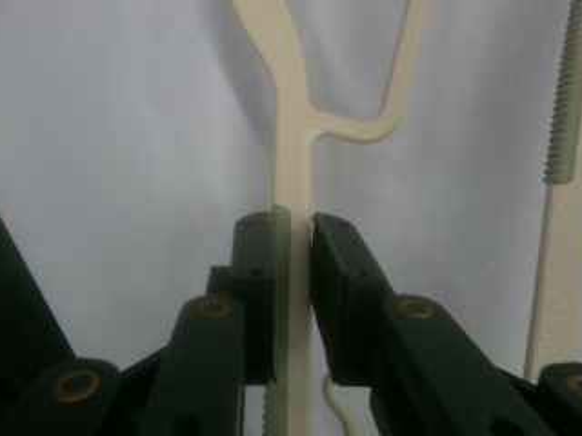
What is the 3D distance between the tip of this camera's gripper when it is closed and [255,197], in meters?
0.032

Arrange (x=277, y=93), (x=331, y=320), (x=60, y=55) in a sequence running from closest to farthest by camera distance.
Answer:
(x=331, y=320) → (x=277, y=93) → (x=60, y=55)

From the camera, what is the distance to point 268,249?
0.275 feet

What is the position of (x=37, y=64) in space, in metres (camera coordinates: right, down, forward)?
(-0.091, -0.055, 0.133)

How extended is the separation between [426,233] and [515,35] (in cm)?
7.7

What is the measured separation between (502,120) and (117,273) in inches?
5.78

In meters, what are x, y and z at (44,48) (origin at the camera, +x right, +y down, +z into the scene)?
(-0.088, -0.061, 0.133)

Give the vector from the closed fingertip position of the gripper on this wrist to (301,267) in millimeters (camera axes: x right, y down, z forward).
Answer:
(4, 6, -15)

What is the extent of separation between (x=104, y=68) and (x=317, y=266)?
10.6 centimetres

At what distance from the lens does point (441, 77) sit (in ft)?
0.476

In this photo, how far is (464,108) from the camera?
14.6 cm

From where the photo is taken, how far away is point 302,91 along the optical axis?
107mm

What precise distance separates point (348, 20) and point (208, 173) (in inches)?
2.90

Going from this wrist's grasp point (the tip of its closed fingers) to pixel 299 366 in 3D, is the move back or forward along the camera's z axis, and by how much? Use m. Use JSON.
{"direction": "back", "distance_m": 0.020}

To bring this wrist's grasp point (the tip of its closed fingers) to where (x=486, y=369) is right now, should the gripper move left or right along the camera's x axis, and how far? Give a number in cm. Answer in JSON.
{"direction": "right", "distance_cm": 2.9}

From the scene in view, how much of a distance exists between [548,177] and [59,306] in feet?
0.519

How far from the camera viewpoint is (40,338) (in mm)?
184

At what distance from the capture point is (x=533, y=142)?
0.486 feet

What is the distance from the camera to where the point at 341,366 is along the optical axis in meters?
0.078

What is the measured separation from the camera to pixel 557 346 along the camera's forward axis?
4.24 inches

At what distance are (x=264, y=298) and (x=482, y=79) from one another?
121mm

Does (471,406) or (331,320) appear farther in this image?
(331,320)

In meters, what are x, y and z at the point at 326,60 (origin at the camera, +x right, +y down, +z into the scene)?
(0.012, -0.056, 0.142)

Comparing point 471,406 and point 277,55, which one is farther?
point 277,55

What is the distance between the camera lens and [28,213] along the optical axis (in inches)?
5.21

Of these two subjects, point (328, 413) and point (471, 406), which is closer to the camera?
point (471, 406)

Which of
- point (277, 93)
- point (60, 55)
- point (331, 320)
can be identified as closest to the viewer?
point (331, 320)
